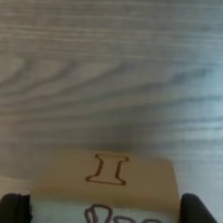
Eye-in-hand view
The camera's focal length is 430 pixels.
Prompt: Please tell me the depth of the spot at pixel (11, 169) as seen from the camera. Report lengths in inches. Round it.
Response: around 14 inches

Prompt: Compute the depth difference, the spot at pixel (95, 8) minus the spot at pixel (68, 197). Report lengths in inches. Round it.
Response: around 6 inches

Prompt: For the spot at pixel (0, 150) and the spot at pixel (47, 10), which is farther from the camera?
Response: the spot at pixel (0, 150)

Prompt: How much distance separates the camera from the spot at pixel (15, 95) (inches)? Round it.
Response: around 12 inches

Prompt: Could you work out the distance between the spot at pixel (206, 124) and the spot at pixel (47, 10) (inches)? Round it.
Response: around 5 inches

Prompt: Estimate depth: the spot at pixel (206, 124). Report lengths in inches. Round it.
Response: around 11 inches

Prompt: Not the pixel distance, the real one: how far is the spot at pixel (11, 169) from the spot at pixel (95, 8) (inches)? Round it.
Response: around 7 inches

